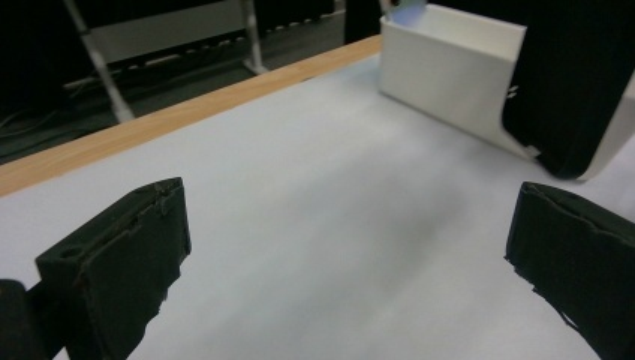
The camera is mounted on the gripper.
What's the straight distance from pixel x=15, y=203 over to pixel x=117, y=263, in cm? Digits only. 35.0
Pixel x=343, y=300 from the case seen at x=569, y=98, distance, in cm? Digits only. 18.1
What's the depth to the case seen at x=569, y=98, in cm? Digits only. 16.1
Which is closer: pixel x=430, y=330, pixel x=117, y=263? pixel x=117, y=263
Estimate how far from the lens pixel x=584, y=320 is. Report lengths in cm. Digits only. 6.9
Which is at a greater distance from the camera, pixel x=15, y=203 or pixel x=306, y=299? pixel x=15, y=203
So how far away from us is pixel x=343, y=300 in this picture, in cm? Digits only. 23.2
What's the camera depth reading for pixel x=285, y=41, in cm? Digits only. 226.6
